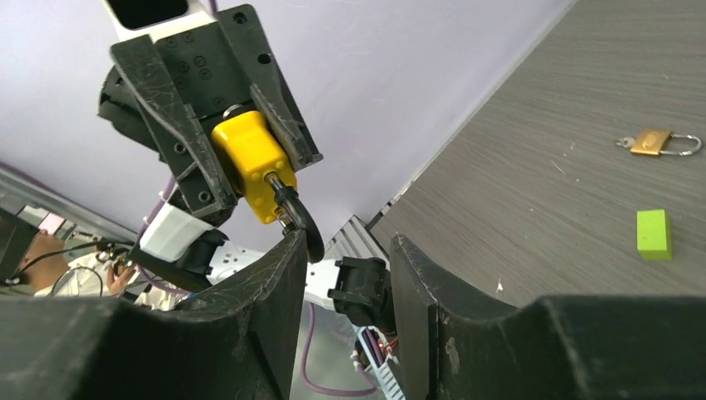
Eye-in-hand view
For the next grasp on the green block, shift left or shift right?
right
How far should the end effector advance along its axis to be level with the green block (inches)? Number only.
6.0
